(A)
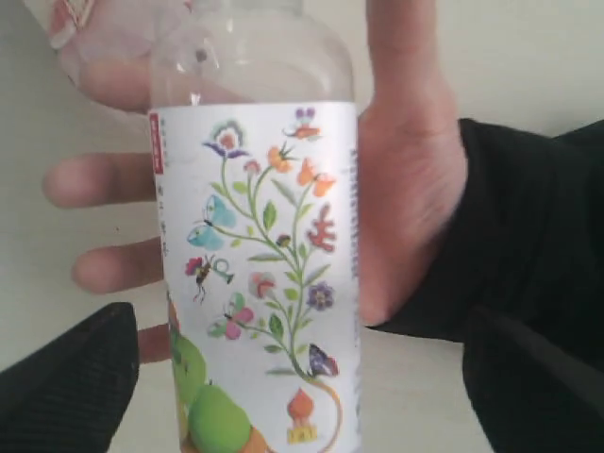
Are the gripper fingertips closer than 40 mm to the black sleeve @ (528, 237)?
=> no
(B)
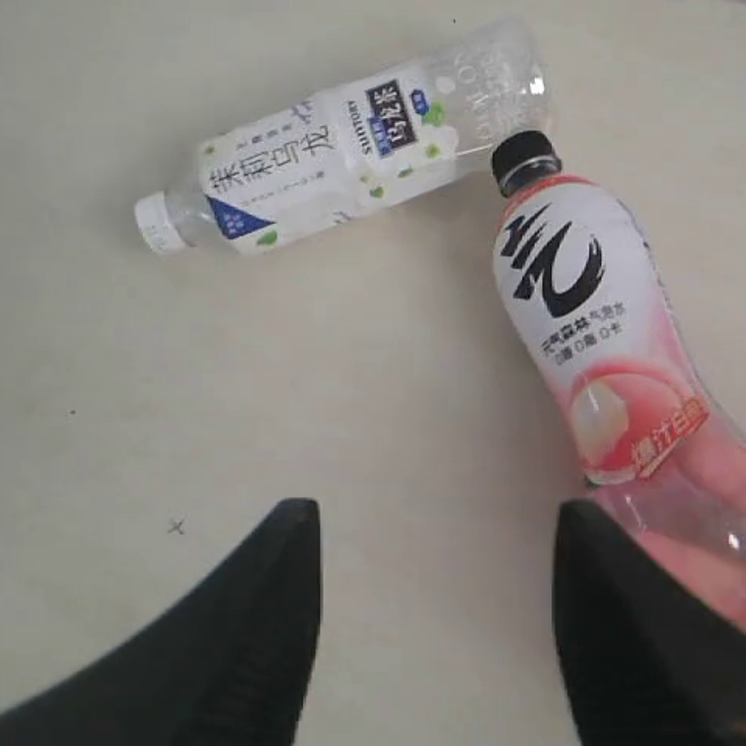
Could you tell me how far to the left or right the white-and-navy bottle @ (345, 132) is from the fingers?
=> left: 41 mm
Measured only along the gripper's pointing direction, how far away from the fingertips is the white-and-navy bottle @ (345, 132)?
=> 273 mm
